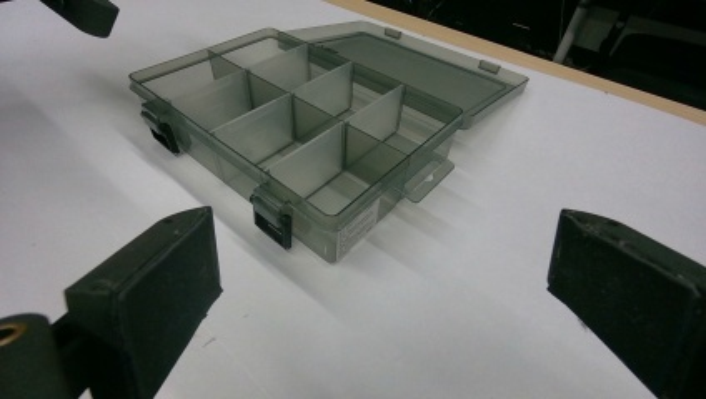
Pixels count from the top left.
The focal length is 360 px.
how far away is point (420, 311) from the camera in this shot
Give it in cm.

18.1 centimetres

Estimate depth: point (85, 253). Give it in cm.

19.6 centimetres

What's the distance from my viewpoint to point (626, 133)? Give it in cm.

29.5 centimetres

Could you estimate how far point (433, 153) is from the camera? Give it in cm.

21.6 centimetres

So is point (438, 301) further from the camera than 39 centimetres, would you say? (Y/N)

N

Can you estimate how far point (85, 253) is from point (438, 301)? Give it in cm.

19.1 centimetres

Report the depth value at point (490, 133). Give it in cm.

28.9 centimetres

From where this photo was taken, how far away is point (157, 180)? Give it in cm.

23.7 centimetres

